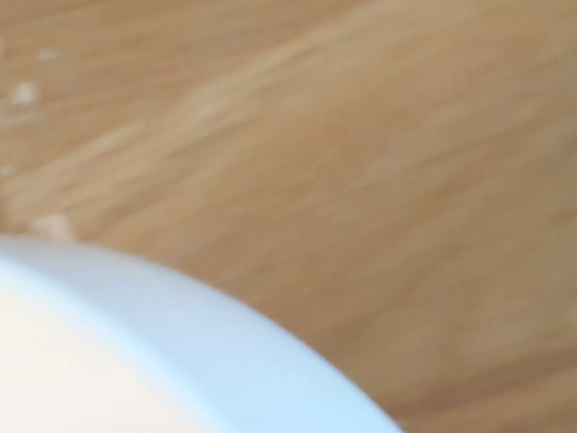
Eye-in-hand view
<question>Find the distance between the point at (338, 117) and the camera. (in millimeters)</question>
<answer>Maybe 183 mm.</answer>
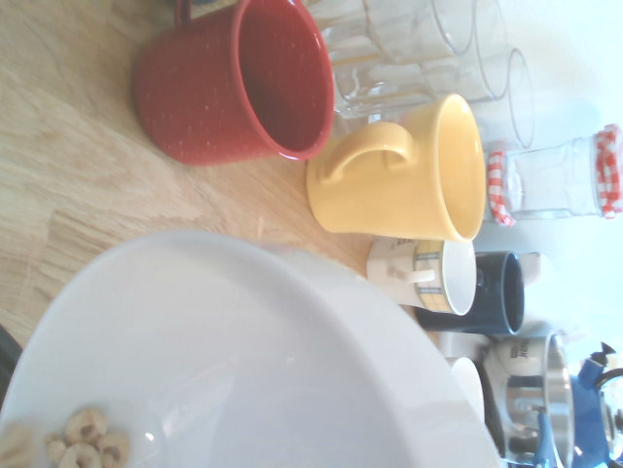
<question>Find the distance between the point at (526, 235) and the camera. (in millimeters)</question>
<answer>Maybe 718 mm.</answer>
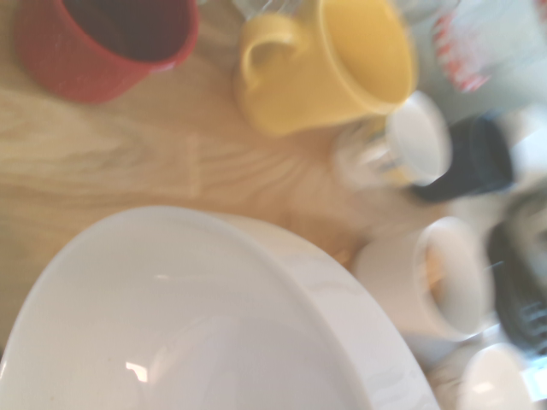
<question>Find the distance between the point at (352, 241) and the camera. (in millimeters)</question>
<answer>Maybe 492 mm.</answer>
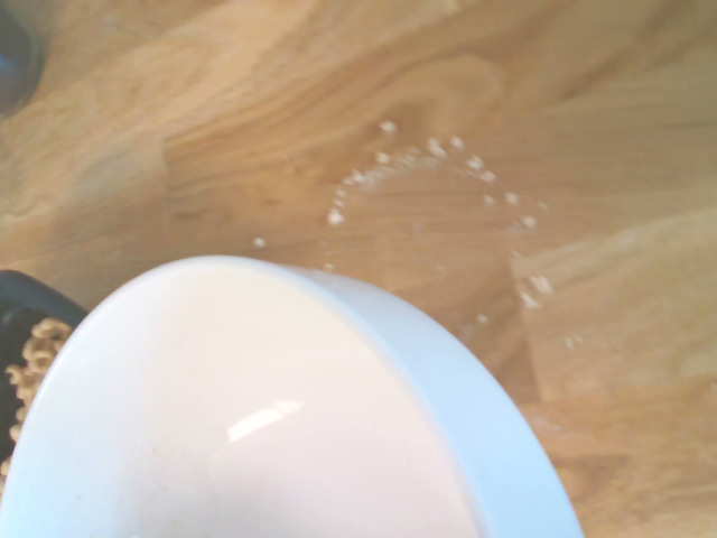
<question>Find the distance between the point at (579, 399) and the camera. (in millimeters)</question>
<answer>Maybe 234 mm.</answer>
